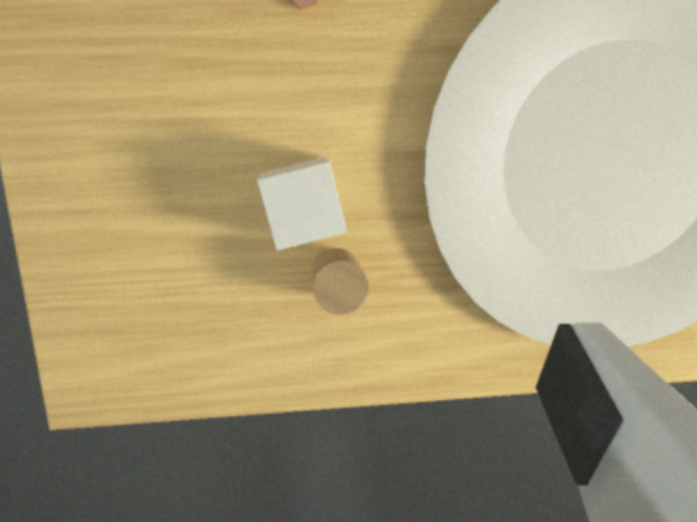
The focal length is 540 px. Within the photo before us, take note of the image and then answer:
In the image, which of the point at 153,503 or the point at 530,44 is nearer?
the point at 530,44

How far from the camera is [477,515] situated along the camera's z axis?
1.364 m

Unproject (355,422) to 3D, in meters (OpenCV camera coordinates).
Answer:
(0.015, 0.375, 1.261)

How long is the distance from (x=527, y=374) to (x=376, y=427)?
0.909 metres

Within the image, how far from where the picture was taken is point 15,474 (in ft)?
3.911

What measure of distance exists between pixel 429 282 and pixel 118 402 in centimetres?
23.8

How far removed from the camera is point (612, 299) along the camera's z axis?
0.397m

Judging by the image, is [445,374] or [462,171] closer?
[462,171]

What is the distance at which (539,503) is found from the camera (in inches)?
54.21

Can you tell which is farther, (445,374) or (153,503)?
(153,503)

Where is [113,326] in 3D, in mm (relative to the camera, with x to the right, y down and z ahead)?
(-162, 46, 368)

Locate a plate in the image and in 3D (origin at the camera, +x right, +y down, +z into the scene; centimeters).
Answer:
[612,160], at (17.8, -6.8, 37.8)

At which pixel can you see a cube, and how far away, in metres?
(301, 203), 0.319 metres

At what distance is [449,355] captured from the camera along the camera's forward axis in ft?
1.325

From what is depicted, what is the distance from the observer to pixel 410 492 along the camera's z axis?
1325 mm

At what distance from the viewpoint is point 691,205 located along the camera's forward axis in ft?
1.289

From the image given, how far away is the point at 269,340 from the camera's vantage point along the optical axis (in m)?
0.384

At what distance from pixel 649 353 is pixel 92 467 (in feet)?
3.936

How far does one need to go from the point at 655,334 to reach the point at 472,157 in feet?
0.621

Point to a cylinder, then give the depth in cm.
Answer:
(339, 282), 34.1 cm
